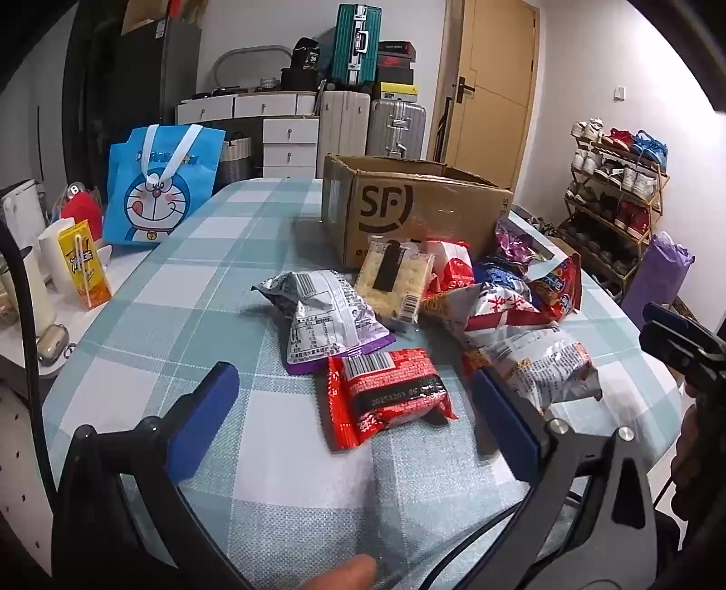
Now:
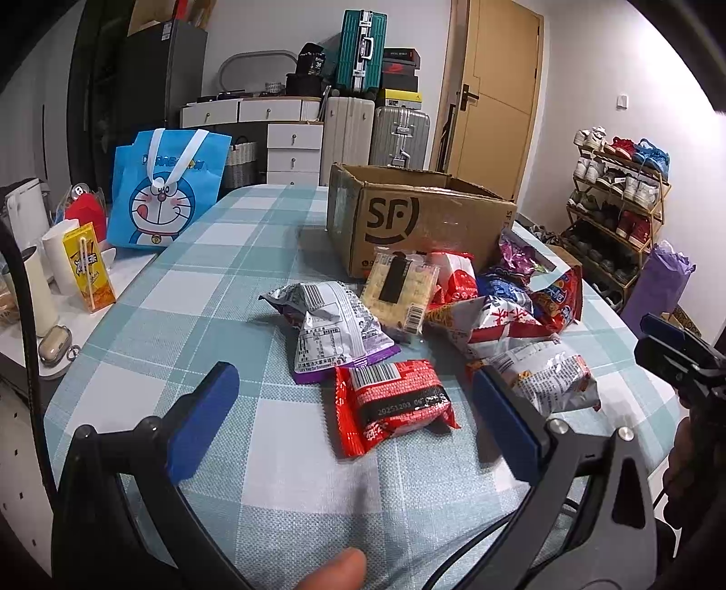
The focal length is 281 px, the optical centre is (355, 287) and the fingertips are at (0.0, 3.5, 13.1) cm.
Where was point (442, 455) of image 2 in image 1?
[439, 447]
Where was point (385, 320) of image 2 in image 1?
[380, 309]
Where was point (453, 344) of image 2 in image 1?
[450, 333]
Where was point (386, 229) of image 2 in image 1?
[380, 217]
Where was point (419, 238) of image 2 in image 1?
[414, 226]
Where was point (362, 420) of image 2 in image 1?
[355, 411]
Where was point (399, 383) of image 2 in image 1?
[394, 373]
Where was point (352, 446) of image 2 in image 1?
[346, 438]
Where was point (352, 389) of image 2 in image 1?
[345, 379]
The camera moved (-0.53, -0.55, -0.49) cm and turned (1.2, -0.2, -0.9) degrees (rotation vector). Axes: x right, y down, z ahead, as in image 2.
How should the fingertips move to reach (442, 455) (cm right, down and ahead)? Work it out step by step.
Match in image 1: (439, 447)
Lens distortion: too large to triangulate
Depth ~ 18.3 cm
Right of the camera ~ 6.8 cm
Down from the camera ~ 13.2 cm
From the fingertips = (right, down, depth) - fingertips = (6.8, 13.2, 18.3) - (0.0, 3.5, 13.1) = (6.8, 9.7, 5.2) cm
If I closed now, would that point be between the fingertips? no
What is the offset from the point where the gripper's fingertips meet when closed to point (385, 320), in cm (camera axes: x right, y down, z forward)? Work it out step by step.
Match in image 1: (380, 309)
Lens distortion: small
Without the rotation = (380, 309) rotated by (-1.2, 0.2, 0.9) degrees = (381, 315)
Disparity in y = 315 - 320 = -5 px, too small to triangulate
Depth ~ 28.6 cm
Right of the camera = (x - centre x) * depth / focal length = (385 - 355) * 28.6 / 281 = 3.1 cm
Down from the camera = (y - centre y) * depth / focal length = (320 - 287) * 28.6 / 281 = 3.4 cm
From the fingertips = (right, down, depth) - fingertips = (3.1, 3.4, 28.6) - (0.0, 3.5, 13.1) = (3.1, -0.1, 15.5) cm
If I closed now, would that point be between the fingertips? no
